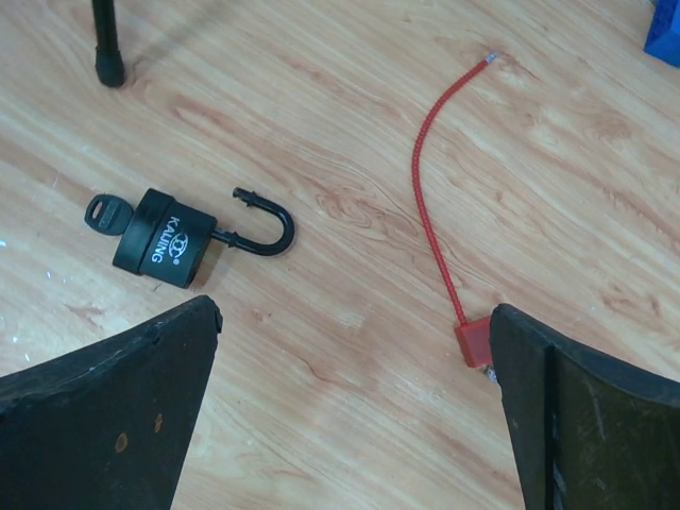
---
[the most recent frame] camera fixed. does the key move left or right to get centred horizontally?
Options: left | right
right
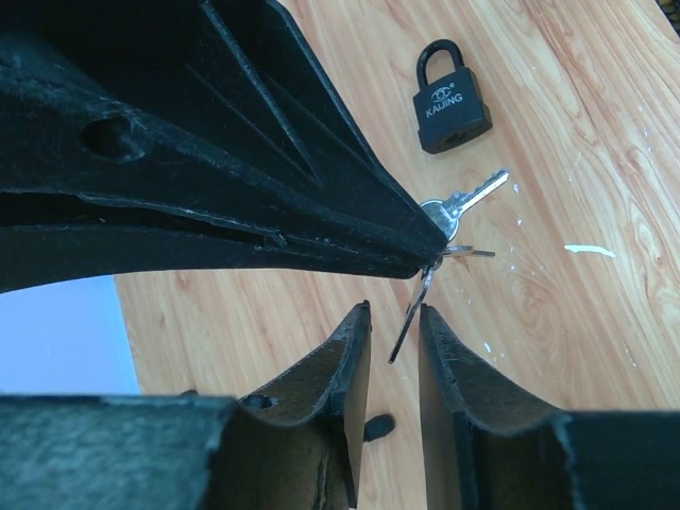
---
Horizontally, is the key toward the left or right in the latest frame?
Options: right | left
right
